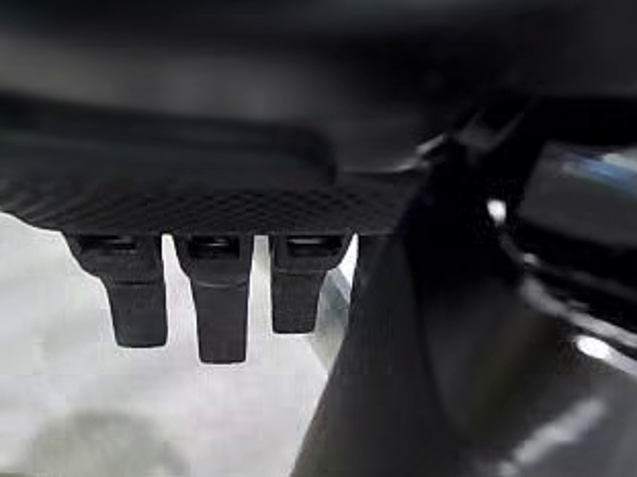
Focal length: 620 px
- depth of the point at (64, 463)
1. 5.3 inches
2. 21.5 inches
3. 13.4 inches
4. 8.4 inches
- 2
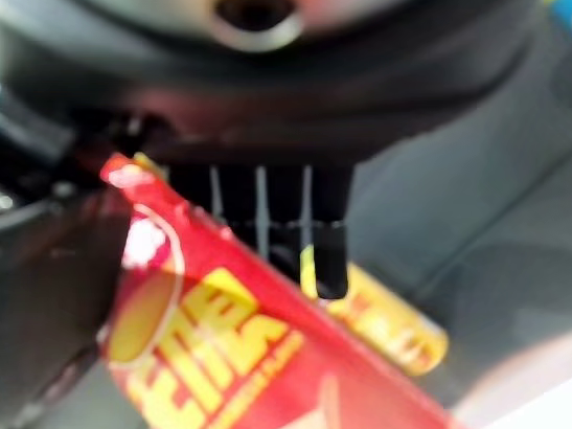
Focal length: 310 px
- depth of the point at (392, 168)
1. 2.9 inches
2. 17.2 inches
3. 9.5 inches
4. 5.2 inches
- 2
